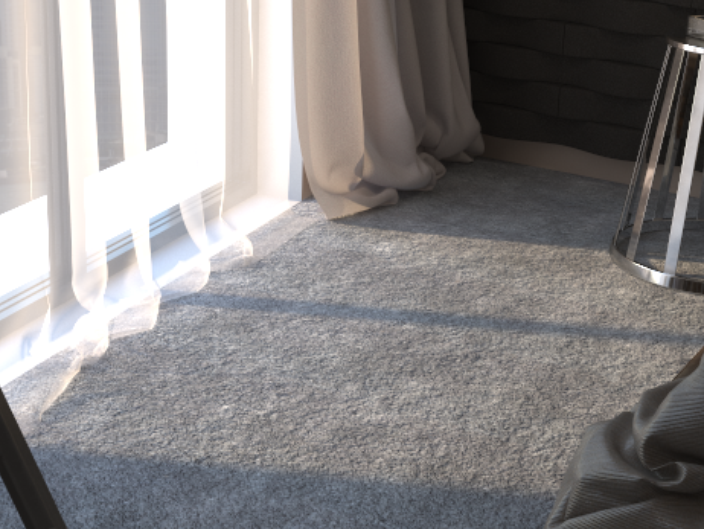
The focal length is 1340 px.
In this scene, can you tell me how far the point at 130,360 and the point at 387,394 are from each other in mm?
549

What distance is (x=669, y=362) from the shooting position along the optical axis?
2913 millimetres

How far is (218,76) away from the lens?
3.18 meters

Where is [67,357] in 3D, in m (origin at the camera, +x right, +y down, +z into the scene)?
(-0.58, 0.19, 2.84)

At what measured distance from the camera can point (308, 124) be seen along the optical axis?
12.1 ft

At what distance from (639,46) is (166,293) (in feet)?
5.55

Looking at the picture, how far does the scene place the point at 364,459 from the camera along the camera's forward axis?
248 centimetres

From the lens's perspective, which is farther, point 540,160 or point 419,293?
point 540,160

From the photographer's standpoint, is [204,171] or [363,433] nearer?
[363,433]

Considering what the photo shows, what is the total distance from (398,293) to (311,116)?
0.68 m

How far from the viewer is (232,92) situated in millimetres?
3343

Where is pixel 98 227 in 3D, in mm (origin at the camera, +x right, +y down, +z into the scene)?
(-501, -75, 2751)

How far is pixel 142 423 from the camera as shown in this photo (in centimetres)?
260

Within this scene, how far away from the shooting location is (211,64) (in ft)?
10.4

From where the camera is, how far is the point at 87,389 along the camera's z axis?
2.74 meters

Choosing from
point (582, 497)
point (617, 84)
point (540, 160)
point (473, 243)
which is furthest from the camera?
point (540, 160)

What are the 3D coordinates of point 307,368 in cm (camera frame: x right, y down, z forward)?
(-9, 22, 285)

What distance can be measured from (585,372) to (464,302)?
45cm

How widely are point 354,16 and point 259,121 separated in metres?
0.40

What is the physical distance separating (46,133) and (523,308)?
1186mm

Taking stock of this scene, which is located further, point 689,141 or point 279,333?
point 689,141

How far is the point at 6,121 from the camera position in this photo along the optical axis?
8.24 ft

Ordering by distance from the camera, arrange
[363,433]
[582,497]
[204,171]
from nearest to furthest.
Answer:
[582,497] → [363,433] → [204,171]
